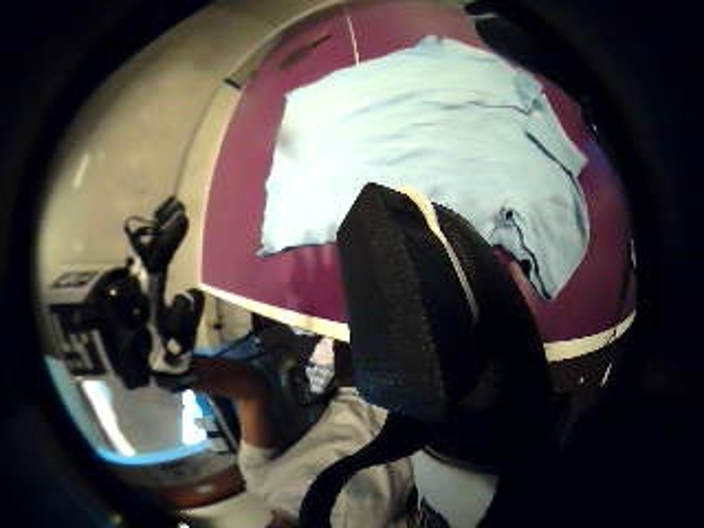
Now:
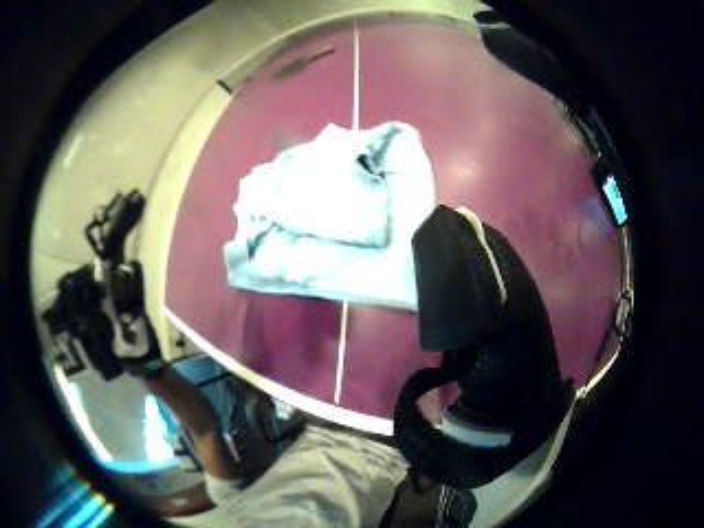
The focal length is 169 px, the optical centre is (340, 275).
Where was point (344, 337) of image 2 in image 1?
hidden
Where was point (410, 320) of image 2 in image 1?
hidden
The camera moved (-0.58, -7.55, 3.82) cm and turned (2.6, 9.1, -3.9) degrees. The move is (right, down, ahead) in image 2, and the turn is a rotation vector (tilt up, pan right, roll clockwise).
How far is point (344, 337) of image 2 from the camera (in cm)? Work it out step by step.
In image 1: hidden, so can't triangulate
Estimated depth ≈ 15.8 cm
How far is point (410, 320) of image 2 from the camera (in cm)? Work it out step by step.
In image 1: hidden, so can't triangulate
Estimated depth ≈ 14.2 cm
